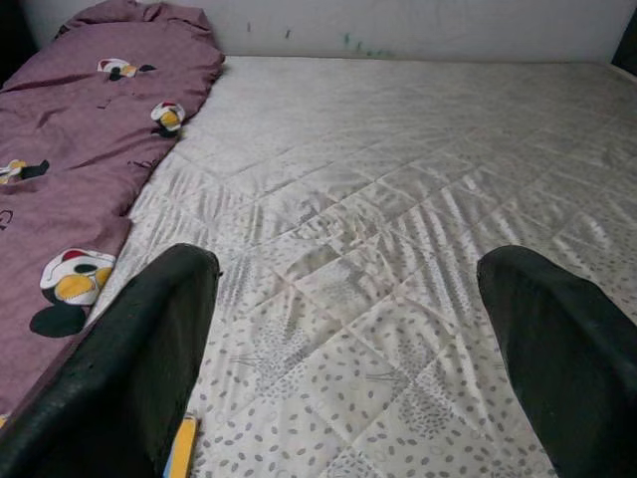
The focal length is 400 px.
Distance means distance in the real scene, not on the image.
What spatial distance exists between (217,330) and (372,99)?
754 mm

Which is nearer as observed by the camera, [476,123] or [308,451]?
[308,451]

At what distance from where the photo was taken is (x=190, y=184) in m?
0.709

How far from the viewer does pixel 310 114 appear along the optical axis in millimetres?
944

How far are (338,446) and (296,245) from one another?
0.285 meters

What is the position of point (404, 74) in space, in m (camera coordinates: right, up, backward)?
(0.247, 0.466, -1.176)

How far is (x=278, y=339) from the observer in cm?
46.6

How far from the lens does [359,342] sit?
0.465m

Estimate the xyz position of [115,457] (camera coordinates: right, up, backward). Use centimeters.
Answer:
(-3.0, -3.3, -6.0)

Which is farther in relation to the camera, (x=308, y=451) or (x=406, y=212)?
(x=406, y=212)

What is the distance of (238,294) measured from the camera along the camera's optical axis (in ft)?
1.697

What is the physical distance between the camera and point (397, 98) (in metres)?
1.032

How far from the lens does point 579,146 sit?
851 mm

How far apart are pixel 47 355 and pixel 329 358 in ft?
0.995

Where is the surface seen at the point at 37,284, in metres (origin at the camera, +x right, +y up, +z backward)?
(-0.345, -0.060, -0.497)

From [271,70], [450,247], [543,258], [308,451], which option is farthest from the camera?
[271,70]

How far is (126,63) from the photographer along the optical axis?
1045 mm

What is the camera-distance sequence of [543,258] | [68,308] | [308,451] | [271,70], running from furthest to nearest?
[271,70] → [68,308] → [308,451] → [543,258]

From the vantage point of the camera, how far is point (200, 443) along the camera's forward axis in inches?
14.90

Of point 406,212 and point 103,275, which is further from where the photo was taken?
point 406,212

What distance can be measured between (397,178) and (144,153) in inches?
18.37

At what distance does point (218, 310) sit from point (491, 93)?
94.0cm

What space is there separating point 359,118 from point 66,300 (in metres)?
0.688
